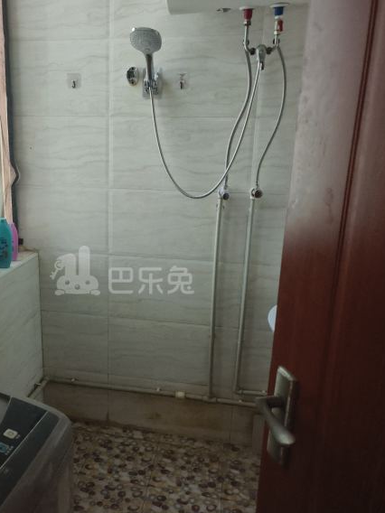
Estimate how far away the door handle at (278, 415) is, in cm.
88.5
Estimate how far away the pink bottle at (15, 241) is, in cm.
214.7
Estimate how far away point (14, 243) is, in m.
2.123
